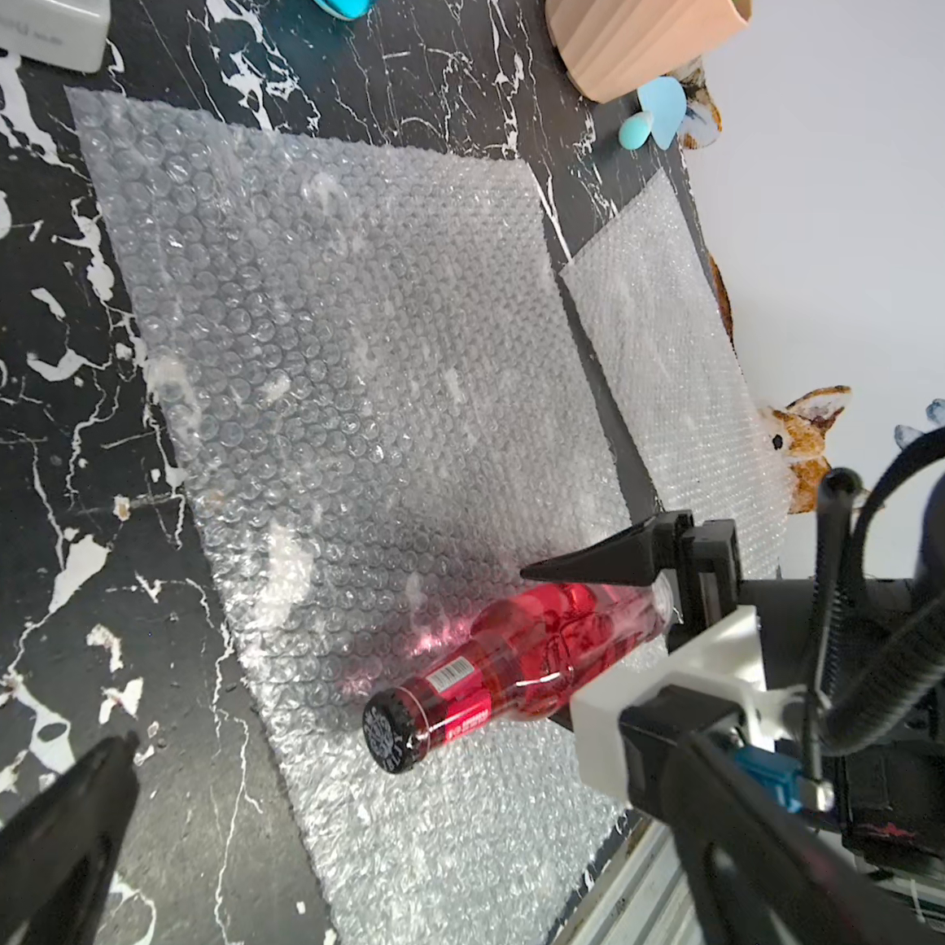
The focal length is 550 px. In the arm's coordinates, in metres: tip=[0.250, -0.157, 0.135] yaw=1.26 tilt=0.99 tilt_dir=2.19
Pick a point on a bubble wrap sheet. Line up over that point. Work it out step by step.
Bubble wrap sheet: at (344, 360)
Going straight down, the gripper lands at: (158, 694)
Offset right in the picture ≈ 0.070 m
Offset up in the picture ≈ 0.134 m
Picture right, in the arm's axes = (cos(yaw), sin(yaw)) = (cos(1.26), sin(1.26)) = (0.306, 0.952)
Picture up, in the arm's axes = (-sin(yaw), cos(yaw)) = (-0.952, 0.306)
Move = offset right * picture right + offset up * picture up = 0.070 * (0.306, 0.952) + 0.134 * (-0.952, 0.306) = (-0.106, 0.108) m
Goal = tip + move = (0.250, -0.157) + (-0.106, 0.108) = (0.144, -0.049) m
Length of the move = sqrt((-0.106)^2 + 0.108^2) = 0.151 m
Already lined up (within 0.02 m)? 0.151 >= 0.02, so no
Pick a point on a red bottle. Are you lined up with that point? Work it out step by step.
Red bottle: at (495, 669)
Going straight down, the gripper lands at: (158, 694)
Offset right in the picture ≈ 0.115 m
Offset up in the picture ≈ 0.003 m
Picture right, in the arm's axes = (cos(yaw), sin(yaw)) = (cos(1.26), sin(1.26)) = (0.306, 0.952)
Picture up, in the arm's axes = (-sin(yaw), cos(yaw)) = (-0.952, 0.306)
Move = offset right * picture right + offset up * picture up = 0.115 * (0.306, 0.952) + 0.003 * (-0.952, 0.306) = (0.032, 0.110) m
Goal = tip + move = (0.250, -0.157) + (0.032, 0.110) = (0.282, -0.047) m
Length of the move = sqrt(0.032^2 + 0.110^2) = 0.115 m
Lined up (within 0.02 m)? 0.115 >= 0.02, so no
